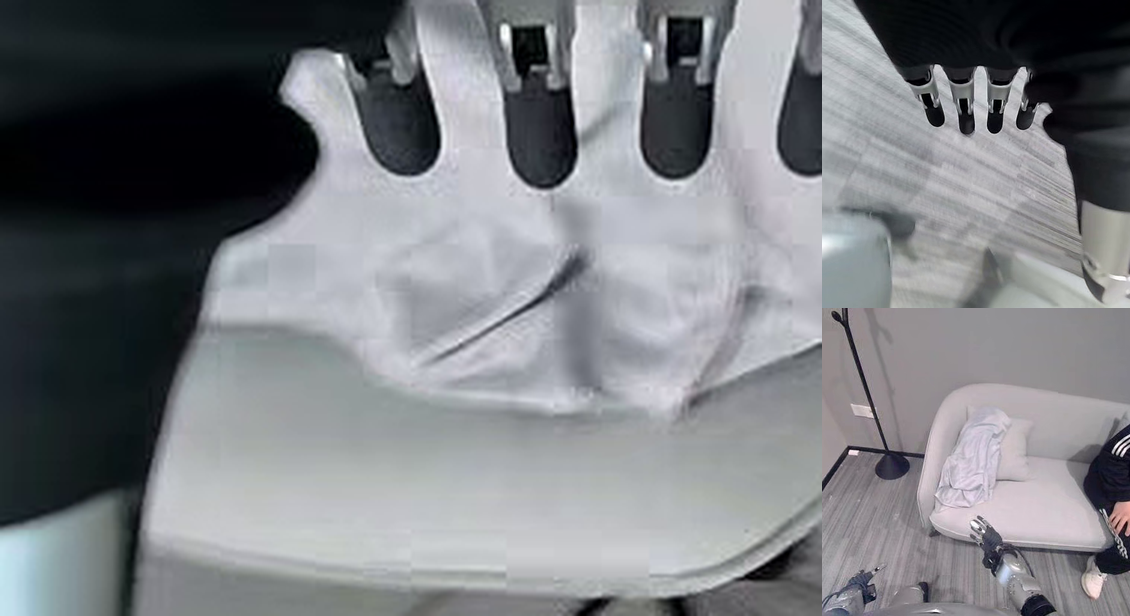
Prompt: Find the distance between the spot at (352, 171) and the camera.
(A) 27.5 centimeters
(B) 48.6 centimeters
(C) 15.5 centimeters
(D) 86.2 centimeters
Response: B

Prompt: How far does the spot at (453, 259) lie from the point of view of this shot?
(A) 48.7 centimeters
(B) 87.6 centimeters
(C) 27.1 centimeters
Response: A

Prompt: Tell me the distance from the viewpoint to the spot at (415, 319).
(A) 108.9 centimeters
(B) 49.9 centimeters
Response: B

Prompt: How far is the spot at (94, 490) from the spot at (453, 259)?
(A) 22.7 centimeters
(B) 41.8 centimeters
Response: B

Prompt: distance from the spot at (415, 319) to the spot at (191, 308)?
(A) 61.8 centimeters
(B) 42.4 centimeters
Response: B

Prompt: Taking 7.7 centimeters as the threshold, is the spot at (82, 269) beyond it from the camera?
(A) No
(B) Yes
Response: A

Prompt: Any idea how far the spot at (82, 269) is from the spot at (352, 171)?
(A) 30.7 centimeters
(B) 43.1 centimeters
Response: B

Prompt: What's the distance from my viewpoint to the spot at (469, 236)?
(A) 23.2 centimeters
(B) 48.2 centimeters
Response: B

